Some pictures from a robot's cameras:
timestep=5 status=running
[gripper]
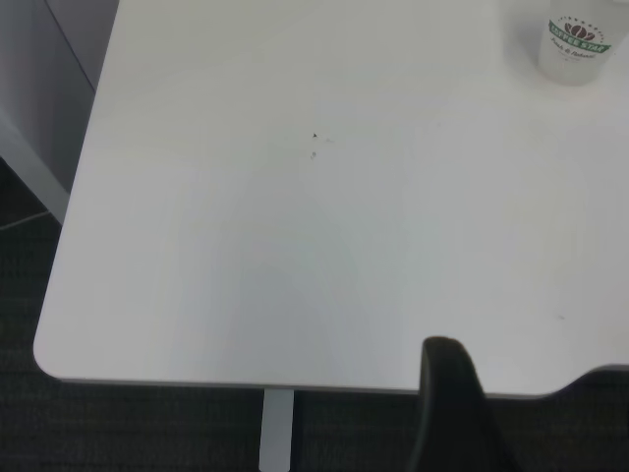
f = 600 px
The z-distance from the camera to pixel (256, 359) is 468 millimeters.
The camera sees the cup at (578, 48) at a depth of 544 millimeters.
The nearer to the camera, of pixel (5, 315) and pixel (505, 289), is pixel (505, 289).
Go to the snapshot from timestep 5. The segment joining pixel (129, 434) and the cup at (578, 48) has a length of 1245 millimeters.
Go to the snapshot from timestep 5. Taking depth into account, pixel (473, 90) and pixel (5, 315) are 1382 millimeters apart.
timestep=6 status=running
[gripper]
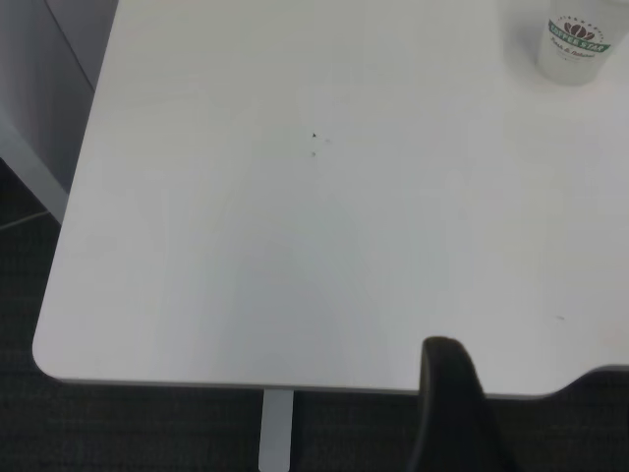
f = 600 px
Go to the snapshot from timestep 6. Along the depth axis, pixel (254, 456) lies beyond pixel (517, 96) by 783 millimeters.
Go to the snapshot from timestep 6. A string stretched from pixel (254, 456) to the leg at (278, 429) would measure 85 millimeters.
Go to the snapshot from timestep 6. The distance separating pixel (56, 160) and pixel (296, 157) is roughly 275 millimeters.
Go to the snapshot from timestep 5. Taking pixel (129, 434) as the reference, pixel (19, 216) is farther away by 269 millimeters.
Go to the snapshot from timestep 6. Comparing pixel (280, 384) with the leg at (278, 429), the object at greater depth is the leg at (278, 429).
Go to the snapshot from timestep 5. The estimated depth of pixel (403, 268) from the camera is 498 millimeters.
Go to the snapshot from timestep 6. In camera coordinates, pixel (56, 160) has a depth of 645 millimeters.
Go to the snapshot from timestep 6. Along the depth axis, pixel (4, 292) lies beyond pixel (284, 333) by 1086 millimeters.
